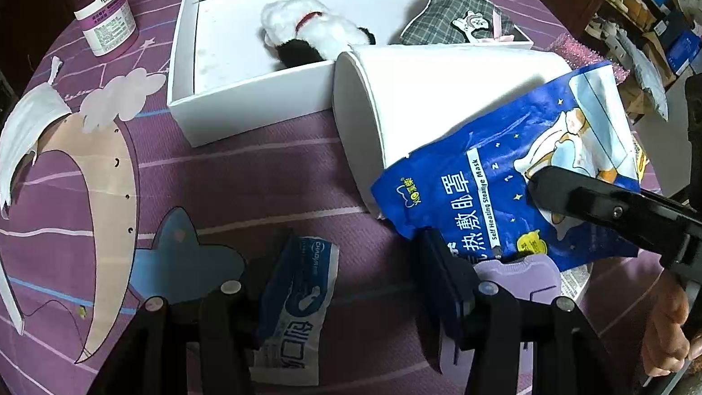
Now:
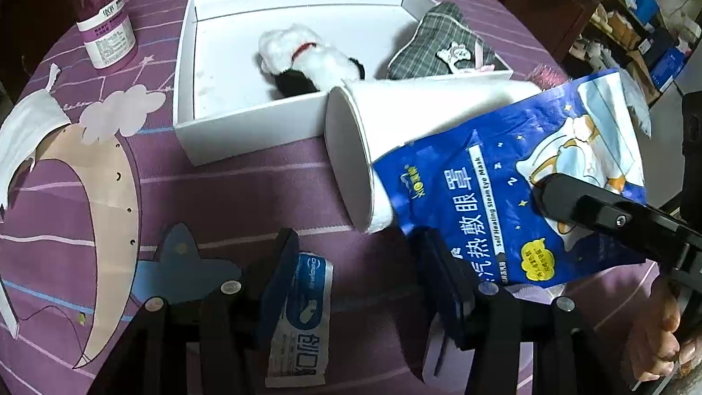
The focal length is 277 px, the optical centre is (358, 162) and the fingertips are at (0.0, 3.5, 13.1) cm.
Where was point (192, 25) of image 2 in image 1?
[193, 5]
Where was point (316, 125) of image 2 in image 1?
[323, 97]
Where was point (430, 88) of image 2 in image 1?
[446, 54]
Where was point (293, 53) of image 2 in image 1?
[297, 22]
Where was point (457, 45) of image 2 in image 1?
[474, 14]
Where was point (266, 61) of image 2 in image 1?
[269, 33]
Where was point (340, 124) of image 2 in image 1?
[349, 95]
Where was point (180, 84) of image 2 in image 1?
[176, 61]
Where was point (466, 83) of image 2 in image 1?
[486, 51]
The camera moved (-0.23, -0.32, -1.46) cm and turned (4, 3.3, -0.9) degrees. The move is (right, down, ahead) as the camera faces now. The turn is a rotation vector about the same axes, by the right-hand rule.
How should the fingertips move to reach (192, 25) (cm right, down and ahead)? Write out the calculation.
In image 1: (193, 5)
Lens distortion: too large to triangulate
Depth ≈ 20.3 cm
Right of the camera ≈ -15.7 cm
Down from the camera ≈ -13.0 cm
Offset = (right, down, depth) − fingertips = (-15.7, -13.0, 20.3) − (0.0, 3.5, 13.1) = (-15.7, -16.5, 7.2) cm
Between the fingers? no
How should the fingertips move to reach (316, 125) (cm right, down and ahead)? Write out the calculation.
In image 1: (323, 97)
Lens distortion: small
Without the rotation = (323, 97) rotated by (-4, -3.3, 0.9) degrees = (308, 116)
Disparity in y = 116 − 125 = -9 px, too small to triangulate
Depth ≈ 16.9 cm
Right of the camera = (x − centre x) × depth ÷ focal length = (316 − 358) × 16.9 ÷ 277 = -2.6 cm
Down from the camera = (y − centre y) × depth ÷ focal length = (125 − 162) × 16.9 ÷ 277 = -2.3 cm
Offset = (right, down, depth) − fingertips = (-2.6, -2.3, 16.9) − (0.0, 3.5, 13.1) = (-2.6, -5.8, 3.8) cm
Between the fingers? no
